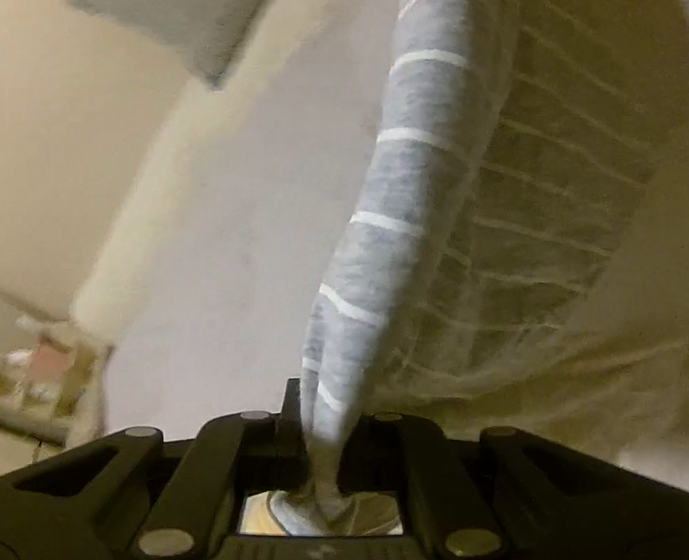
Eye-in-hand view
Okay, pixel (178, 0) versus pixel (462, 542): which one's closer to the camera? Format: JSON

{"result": "pixel (462, 542)"}

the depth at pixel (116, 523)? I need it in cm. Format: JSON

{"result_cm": 6.6}

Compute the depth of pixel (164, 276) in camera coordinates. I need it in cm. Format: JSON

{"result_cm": 110.9}

